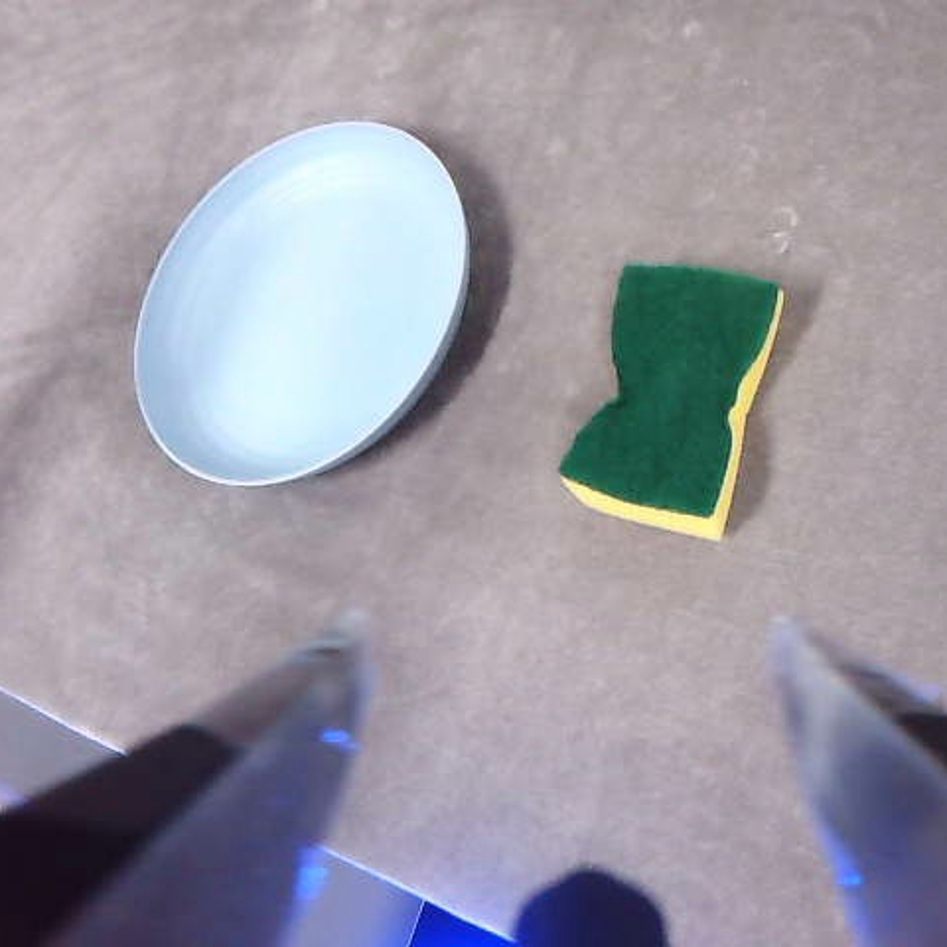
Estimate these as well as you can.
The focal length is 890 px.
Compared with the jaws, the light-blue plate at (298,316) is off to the left.
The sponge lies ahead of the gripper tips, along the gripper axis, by 201 millimeters.
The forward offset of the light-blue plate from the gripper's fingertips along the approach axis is 351 millimeters.
